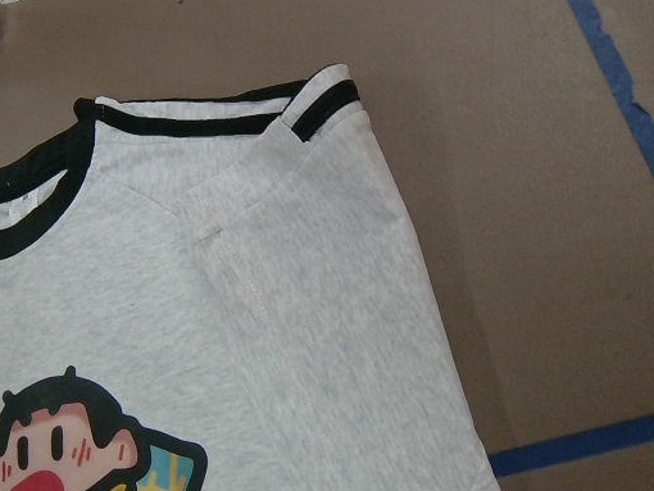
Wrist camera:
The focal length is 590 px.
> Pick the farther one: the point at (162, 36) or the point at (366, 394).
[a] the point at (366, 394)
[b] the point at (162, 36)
b
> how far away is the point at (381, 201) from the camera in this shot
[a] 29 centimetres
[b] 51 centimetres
a
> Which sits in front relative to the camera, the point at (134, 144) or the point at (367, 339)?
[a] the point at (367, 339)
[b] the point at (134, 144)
a
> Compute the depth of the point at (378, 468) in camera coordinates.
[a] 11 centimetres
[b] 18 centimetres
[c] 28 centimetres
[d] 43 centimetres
c
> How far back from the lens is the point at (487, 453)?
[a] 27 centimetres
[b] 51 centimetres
a
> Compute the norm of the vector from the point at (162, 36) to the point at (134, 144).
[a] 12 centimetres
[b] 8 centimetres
b
